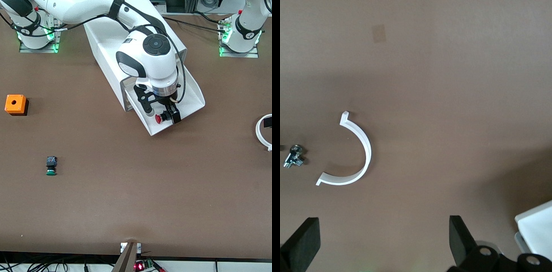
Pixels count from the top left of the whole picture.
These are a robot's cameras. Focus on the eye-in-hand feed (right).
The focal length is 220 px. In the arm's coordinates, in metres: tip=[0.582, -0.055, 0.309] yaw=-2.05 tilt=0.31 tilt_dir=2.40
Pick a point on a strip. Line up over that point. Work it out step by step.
Strip: at (368, 153)
Going straight down, the gripper lands at: (406, 112)
Gap right in the image ≈ -0.084 m
Gap up in the image ≈ -0.089 m
Image right, in the arm's axes = (cos(yaw), sin(yaw)) = (cos(-2.05), sin(-2.05)) = (-0.461, -0.887)
Image up, in the arm's axes = (-sin(yaw), cos(yaw)) = (0.887, -0.461)
Move = gap right * image right + gap up * image up = -0.084 * (-0.461, -0.887) + (-0.089) * (0.887, -0.461) = (-0.040, 0.116) m
New position = tip + move = (0.582, -0.055) + (-0.040, 0.116) = (0.542, 0.061) m
Distance to move = sqrt((-0.040)^2 + 0.116^2) = 0.123 m
Lined up already (within 0.02 m)? 0.123 >= 0.02, so no
